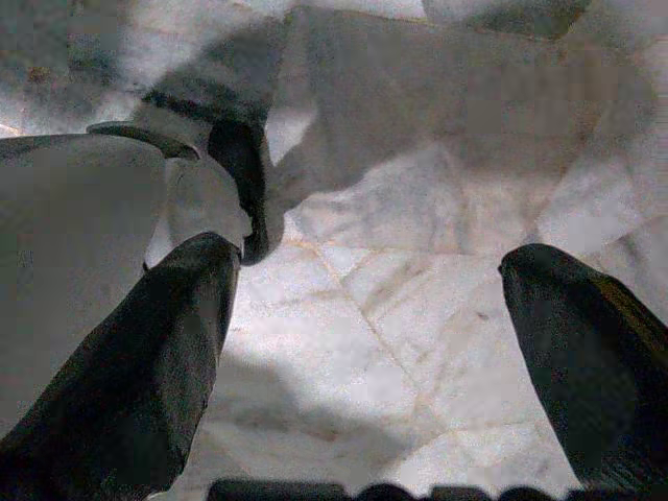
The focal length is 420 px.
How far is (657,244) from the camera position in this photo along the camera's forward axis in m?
0.662

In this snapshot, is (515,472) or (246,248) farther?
(515,472)

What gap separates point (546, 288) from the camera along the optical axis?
0.275ft

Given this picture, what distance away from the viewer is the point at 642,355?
0.063m

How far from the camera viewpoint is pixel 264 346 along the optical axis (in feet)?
2.076

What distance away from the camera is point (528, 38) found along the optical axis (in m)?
0.575

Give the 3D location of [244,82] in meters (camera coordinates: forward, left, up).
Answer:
(0.551, 0.115, 0.212)

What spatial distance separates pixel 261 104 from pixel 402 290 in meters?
0.332

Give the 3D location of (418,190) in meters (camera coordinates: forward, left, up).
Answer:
(0.602, -0.120, 0.078)

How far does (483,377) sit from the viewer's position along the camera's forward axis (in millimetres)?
682

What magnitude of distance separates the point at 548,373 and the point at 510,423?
2.353 feet

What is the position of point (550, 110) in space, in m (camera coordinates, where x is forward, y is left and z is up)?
(0.598, -0.308, 0.192)

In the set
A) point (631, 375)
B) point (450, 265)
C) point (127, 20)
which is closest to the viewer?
point (631, 375)

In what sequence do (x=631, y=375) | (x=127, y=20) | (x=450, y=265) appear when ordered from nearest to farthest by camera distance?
(x=631, y=375) < (x=127, y=20) < (x=450, y=265)

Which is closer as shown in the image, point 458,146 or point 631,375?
point 631,375

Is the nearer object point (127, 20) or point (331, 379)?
point (127, 20)

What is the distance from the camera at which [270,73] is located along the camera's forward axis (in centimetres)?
55.1

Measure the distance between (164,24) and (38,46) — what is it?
154mm

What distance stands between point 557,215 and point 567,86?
7.26 inches

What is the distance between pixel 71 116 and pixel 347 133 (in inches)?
13.91

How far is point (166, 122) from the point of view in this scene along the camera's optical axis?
0.551 m

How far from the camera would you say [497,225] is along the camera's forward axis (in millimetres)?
632

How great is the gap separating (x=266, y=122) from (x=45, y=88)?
27.5 centimetres
